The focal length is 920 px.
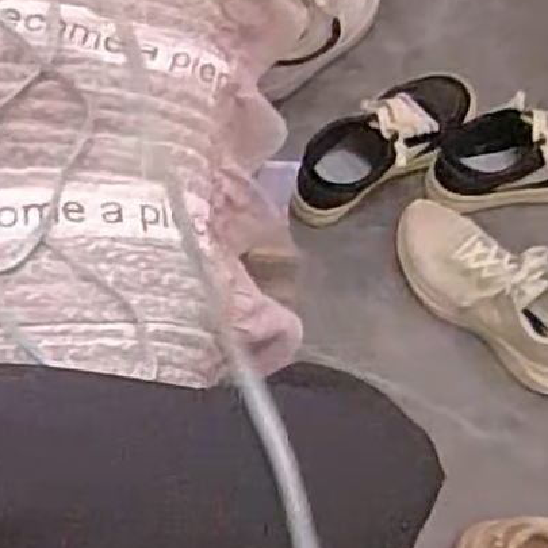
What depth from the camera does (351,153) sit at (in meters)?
1.03

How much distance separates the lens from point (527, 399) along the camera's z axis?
0.96 metres

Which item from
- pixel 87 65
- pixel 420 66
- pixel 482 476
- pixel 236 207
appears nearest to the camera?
pixel 87 65

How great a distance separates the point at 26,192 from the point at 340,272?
21.95 inches

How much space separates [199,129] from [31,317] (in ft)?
0.57

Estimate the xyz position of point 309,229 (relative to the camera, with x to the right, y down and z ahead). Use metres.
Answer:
(0.039, -0.050, 1.051)

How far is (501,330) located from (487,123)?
0.819 ft

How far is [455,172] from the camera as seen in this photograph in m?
1.07

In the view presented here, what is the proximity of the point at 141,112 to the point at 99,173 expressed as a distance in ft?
0.17

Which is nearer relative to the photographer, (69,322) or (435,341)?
(69,322)

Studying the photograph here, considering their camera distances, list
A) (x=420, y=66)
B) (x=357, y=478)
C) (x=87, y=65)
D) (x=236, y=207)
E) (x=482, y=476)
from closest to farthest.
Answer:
(x=357, y=478)
(x=87, y=65)
(x=236, y=207)
(x=482, y=476)
(x=420, y=66)

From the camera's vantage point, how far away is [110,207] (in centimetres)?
54.3

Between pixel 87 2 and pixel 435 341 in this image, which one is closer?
pixel 87 2

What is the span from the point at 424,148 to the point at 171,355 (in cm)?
61.4

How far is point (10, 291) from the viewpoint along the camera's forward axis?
0.50 m

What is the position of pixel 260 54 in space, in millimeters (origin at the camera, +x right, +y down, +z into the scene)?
(-10, -163, 706)

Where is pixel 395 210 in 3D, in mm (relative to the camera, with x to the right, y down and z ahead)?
(139, -72, 1070)

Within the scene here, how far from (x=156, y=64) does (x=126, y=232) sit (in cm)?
11.7

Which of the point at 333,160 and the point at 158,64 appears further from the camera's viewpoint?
the point at 333,160

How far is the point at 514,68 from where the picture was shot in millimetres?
1222

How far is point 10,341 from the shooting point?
1.631 ft

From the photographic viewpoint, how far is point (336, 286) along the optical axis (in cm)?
103.6

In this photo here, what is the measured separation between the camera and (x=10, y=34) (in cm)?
56.3
